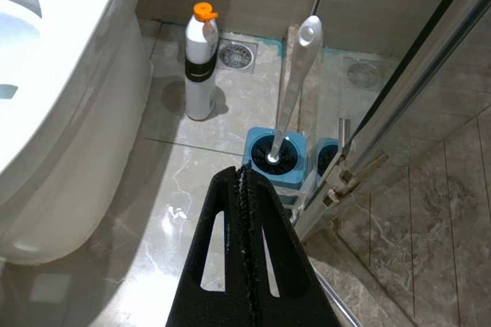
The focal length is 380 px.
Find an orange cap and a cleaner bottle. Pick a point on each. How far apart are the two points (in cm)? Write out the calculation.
Orange cap: at (203, 8), depth ≈ 62.2 cm
Cleaner bottle: at (201, 50), depth ≈ 67.4 cm
Difference in the image plane ≈ 5.1 cm
Depth difference = 67.4 − 62.2 = 5.2 cm
Total distance = √(difference in the image plane² + depth difference²) = √(5.1² + 5.2²) = 7.3 cm
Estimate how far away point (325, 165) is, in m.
0.515
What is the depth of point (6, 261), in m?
0.717
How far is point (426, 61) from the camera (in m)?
0.280
